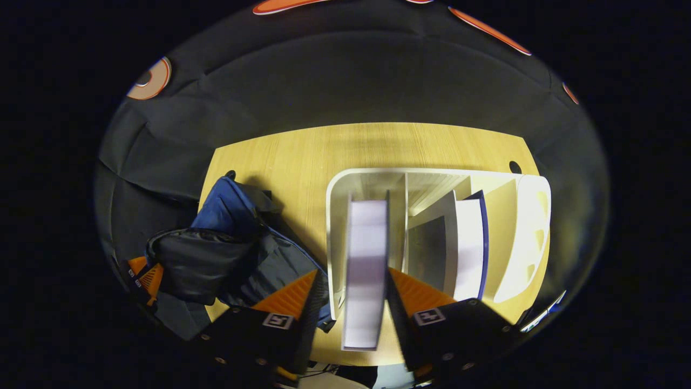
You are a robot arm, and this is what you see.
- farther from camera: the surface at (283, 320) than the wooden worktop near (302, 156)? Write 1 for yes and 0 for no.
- 0
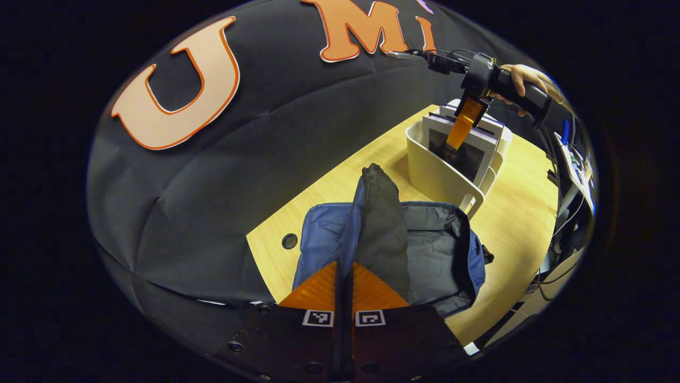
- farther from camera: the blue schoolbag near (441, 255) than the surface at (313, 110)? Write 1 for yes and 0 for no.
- 0
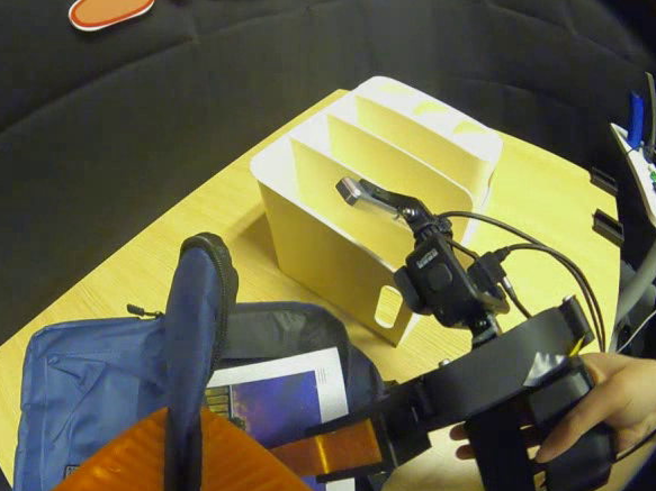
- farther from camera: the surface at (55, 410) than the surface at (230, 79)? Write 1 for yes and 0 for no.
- 0
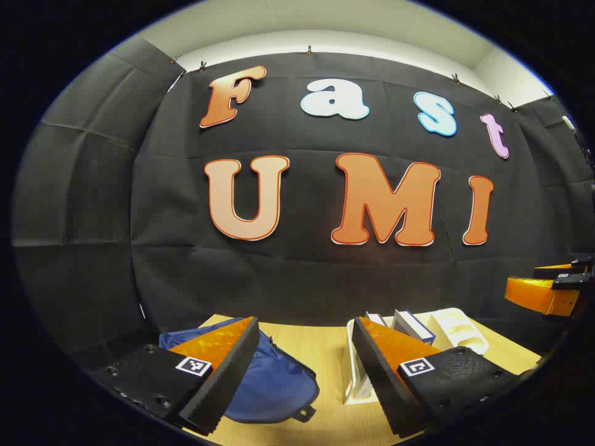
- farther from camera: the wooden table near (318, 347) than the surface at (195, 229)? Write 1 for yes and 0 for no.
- 0
